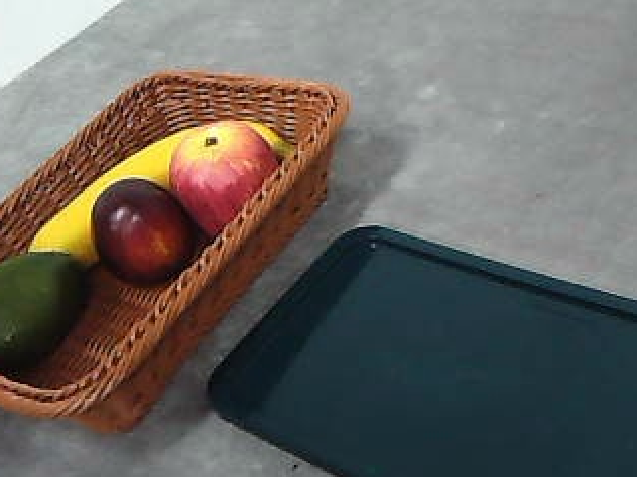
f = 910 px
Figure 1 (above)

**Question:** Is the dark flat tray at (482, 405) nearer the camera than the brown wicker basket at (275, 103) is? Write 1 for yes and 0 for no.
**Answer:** 1

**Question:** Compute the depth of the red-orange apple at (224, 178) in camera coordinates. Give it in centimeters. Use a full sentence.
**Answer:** The depth of the red-orange apple at (224, 178) is 59.1 centimetres.

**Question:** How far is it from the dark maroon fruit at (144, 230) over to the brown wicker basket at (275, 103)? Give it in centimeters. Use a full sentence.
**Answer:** The dark maroon fruit at (144, 230) and the brown wicker basket at (275, 103) are 14.8 centimetres apart.

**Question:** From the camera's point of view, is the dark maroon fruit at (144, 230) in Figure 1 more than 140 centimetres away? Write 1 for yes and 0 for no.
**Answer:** 0

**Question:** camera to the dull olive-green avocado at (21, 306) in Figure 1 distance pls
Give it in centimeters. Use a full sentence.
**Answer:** The dull olive-green avocado at (21, 306) in Figure 1 sits 56.5 centimetres from the camera.

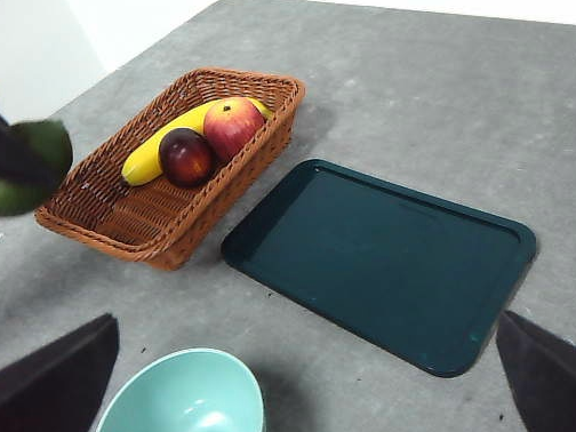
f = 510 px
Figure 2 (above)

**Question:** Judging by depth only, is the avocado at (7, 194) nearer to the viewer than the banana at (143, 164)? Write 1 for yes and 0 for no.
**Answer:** 1

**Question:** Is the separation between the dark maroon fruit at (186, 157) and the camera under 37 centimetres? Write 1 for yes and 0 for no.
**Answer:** 0

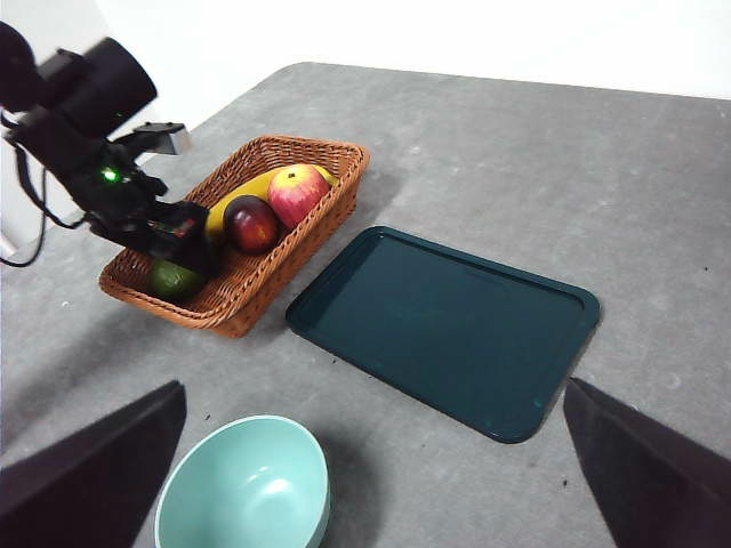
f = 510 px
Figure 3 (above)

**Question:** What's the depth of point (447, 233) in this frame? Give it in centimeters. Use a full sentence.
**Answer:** Relative to the camera, point (447, 233) sits at a depth of 57.4 centimetres.

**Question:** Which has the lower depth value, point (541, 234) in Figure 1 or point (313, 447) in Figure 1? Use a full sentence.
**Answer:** Comparing point (541, 234) in Figure 1 and point (313, 447) in Figure 1, the smaller distance from the camera belongs to point (313, 447) in Figure 1.

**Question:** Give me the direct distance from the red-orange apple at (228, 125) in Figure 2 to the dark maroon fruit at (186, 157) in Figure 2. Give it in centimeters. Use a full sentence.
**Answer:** The Euclidean distance from the red-orange apple at (228, 125) in Figure 2 to the dark maroon fruit at (186, 157) in Figure 2 measures 5.8 centimetres.

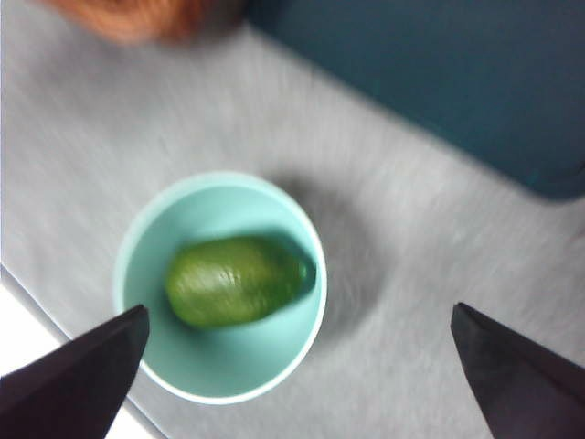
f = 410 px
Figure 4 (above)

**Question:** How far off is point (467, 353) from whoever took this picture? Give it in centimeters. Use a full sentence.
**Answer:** Point (467, 353) has a depth from the camera of 11.1 centimetres.

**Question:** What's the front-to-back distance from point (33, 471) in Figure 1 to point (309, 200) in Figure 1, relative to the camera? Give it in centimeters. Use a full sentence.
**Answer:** Point (309, 200) in Figure 1 is more remote from the camera than point (33, 471) in Figure 1 by 9.6 centimetres.

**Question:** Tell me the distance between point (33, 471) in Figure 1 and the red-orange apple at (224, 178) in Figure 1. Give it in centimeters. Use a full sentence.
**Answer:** The actual distance between point (33, 471) in Figure 1 and the red-orange apple at (224, 178) in Figure 1 is close to 20.9 centimetres.

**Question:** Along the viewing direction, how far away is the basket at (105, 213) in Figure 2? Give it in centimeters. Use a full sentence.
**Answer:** In camera coordinates, the basket at (105, 213) in Figure 2 has a depth of 61.2 centimetres.

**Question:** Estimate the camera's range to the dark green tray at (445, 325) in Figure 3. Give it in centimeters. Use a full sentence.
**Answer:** In camera coordinates, the dark green tray at (445, 325) in Figure 3 has a depth of 47.8 centimetres.

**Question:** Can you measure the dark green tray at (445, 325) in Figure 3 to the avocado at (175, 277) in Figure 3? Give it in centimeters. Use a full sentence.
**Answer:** The distance separating the dark green tray at (445, 325) in Figure 3 and the avocado at (175, 277) in Figure 3 is roughly 29.0 centimetres.

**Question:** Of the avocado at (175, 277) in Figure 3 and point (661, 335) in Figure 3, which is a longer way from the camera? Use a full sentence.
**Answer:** Between the avocado at (175, 277) in Figure 3 and point (661, 335) in Figure 3, the greater distance from the camera belongs to the avocado at (175, 277) in Figure 3.

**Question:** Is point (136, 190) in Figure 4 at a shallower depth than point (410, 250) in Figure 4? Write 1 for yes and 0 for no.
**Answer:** 0

